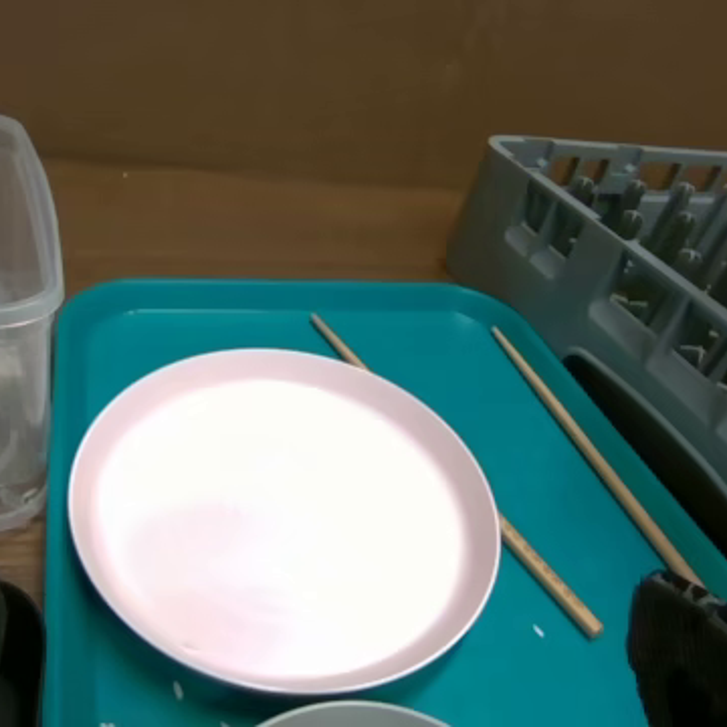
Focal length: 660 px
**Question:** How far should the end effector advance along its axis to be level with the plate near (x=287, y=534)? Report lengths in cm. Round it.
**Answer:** Around 15 cm forward.

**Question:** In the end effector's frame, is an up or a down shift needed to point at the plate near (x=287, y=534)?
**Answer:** The gripper should go down.

